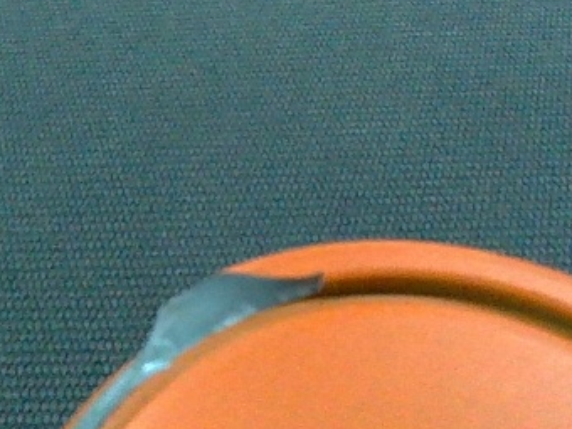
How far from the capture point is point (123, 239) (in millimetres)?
141

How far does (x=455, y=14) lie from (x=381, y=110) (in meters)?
0.041

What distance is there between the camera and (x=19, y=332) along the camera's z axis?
12.8cm

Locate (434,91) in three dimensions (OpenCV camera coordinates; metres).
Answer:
(0.035, -0.029, 0.167)

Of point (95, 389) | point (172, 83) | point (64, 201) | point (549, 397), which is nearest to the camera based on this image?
point (549, 397)

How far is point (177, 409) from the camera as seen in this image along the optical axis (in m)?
0.070

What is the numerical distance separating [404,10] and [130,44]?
72 millimetres

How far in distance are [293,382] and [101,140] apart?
0.336ft

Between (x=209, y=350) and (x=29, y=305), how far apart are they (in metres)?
0.072

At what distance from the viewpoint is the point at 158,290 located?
0.440ft

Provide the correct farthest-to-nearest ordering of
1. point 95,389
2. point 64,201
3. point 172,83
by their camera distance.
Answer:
point 172,83, point 64,201, point 95,389

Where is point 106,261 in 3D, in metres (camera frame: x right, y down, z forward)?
(-0.037, 0.010, 0.138)

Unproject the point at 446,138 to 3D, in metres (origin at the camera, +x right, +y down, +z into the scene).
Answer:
(0.036, -0.017, 0.158)

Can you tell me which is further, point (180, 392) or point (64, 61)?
point (64, 61)

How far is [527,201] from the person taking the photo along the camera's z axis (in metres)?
0.148

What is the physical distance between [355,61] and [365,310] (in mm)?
109

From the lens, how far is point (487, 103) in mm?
165

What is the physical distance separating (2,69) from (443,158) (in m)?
0.111

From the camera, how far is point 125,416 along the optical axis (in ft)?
0.228

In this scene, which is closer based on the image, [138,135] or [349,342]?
[349,342]

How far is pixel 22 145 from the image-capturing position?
156 millimetres

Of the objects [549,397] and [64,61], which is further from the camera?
[64,61]

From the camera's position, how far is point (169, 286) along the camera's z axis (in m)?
0.135
